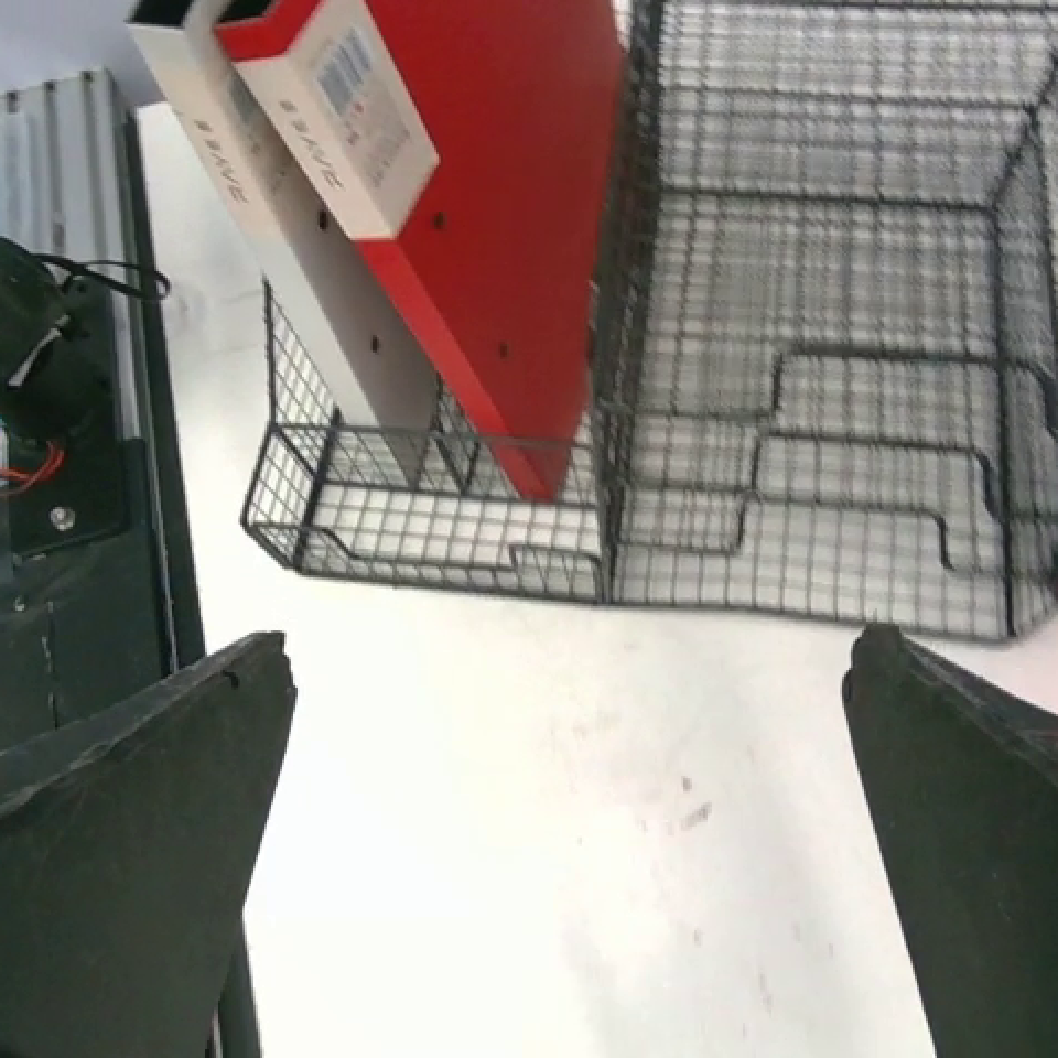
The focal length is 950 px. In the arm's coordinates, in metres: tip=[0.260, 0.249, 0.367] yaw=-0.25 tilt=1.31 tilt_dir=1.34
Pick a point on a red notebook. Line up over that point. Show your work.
Red notebook: pixel (435, 100)
Spot straight below the gripper: (614, 856)
Offset right in the picture ~ -0.057 m
Offset up in the picture ~ 0.257 m
Picture right, in the arm's axes = (cos(yaw), sin(yaw)) = (cos(-0.25), sin(-0.25)) = (0.969, -0.247)
Picture up, in the arm's axes = (-sin(yaw), cos(yaw)) = (0.247, 0.969)
Move = offset right * picture right + offset up * picture up = -0.057 * (0.969, -0.247) + 0.257 * (0.247, 0.969) = (0.008, 0.263) m
Goal = tip + move = (0.260, 0.249) + (0.008, 0.263) = (0.268, 0.512) m
Length of the move = sqrt(0.008**2 + 0.263**2) = 0.263 m
Already lined up (within 0.02 m)? 0.263 >= 0.02, so no
